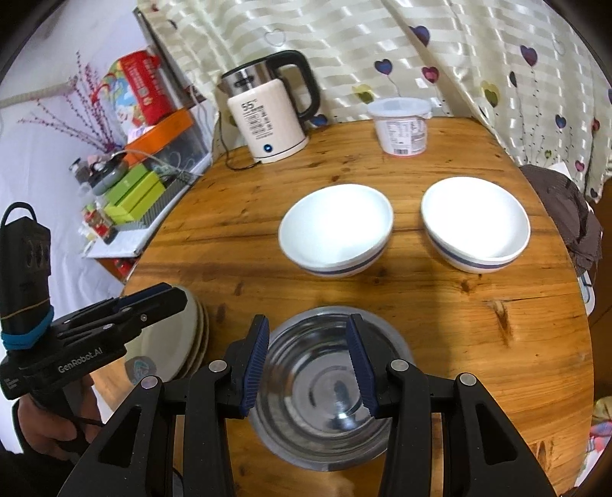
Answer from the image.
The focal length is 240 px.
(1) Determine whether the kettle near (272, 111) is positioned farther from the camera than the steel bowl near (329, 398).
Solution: yes
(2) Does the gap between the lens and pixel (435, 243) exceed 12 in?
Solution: no
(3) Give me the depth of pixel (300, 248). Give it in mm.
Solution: 231 mm
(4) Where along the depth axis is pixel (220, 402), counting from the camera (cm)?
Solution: 6.3 cm
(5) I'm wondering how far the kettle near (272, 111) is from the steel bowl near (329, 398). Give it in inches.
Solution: 19.5 in
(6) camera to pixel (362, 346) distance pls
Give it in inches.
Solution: 3.6 in
